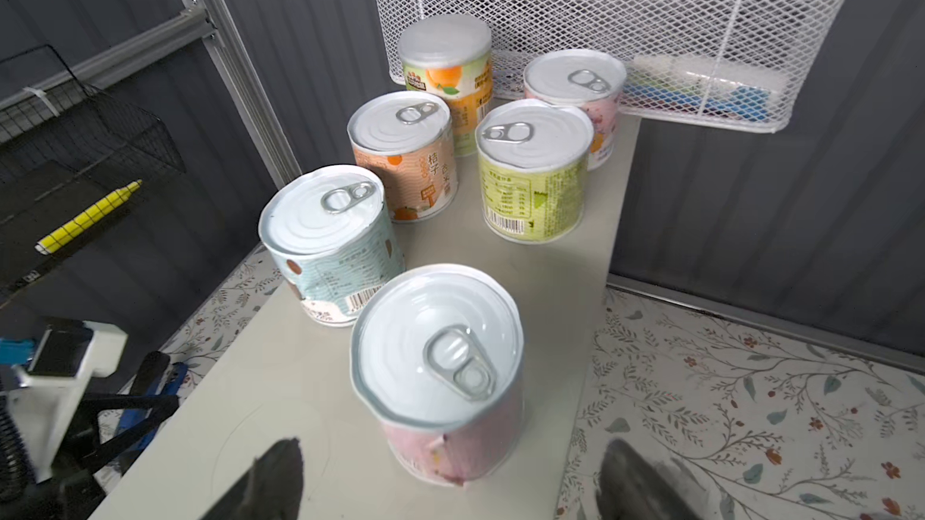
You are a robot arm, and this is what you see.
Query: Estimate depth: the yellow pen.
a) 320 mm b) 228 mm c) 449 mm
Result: c
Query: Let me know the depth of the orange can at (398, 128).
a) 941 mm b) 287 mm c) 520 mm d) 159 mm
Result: b
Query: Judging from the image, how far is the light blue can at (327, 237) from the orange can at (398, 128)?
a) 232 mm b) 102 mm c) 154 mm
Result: b
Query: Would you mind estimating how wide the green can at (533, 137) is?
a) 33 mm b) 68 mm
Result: b
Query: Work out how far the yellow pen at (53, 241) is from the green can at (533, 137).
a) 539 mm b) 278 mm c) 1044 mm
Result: a
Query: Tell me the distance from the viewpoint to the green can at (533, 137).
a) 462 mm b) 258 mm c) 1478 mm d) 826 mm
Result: b
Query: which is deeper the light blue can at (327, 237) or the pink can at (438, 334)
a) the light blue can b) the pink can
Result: a
